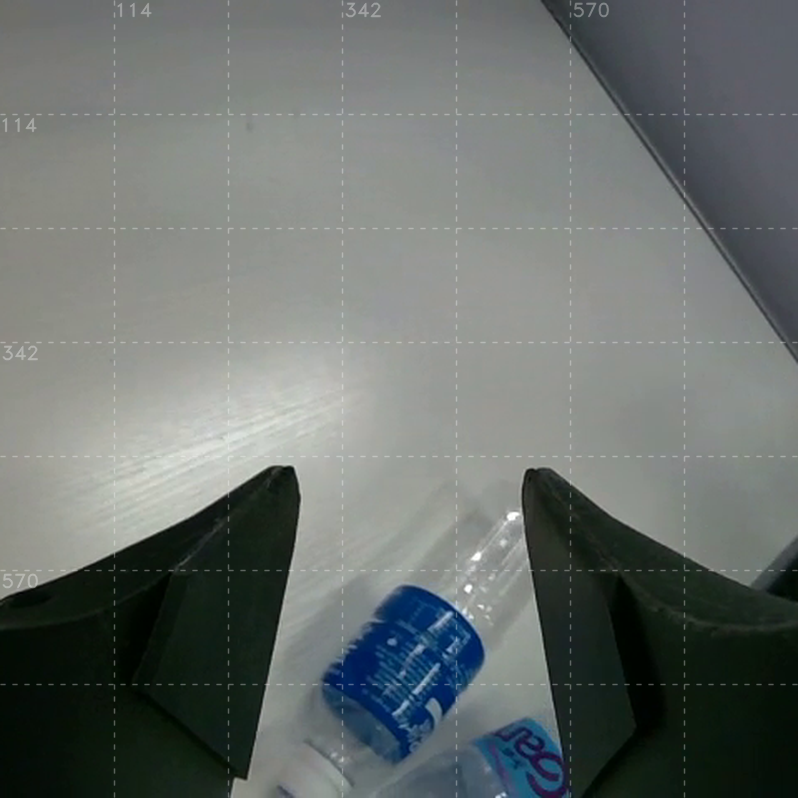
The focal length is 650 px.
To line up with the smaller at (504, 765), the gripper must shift right.
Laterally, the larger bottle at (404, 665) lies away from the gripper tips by 0.8 centimetres to the left.
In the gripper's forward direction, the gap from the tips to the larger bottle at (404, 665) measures 2.0 centimetres.
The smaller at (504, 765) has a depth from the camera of 32.6 centimetres.
